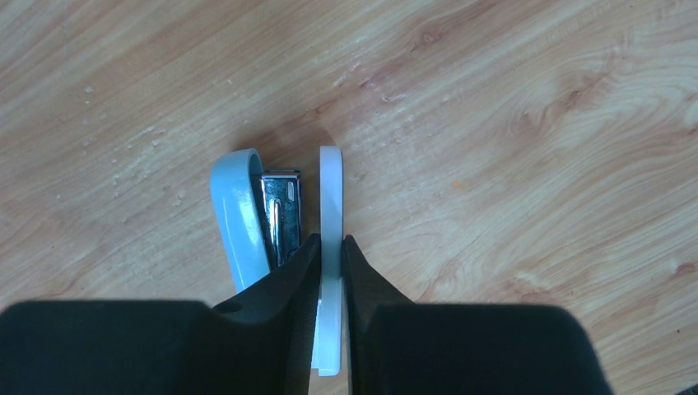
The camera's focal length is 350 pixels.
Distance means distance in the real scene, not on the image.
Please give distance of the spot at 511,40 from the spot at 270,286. My estimate is 13.8 cm.
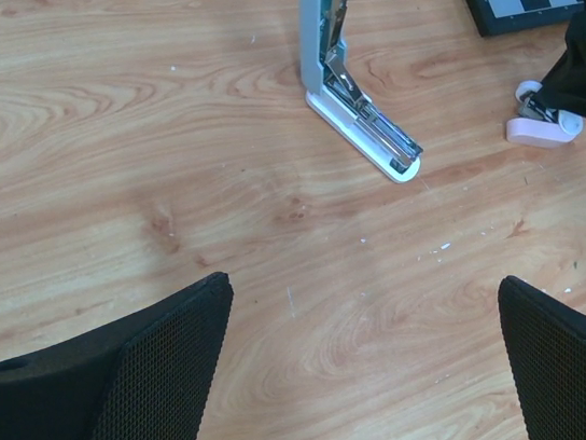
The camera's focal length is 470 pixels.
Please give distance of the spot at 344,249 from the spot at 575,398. My estimate is 26.0 cm.
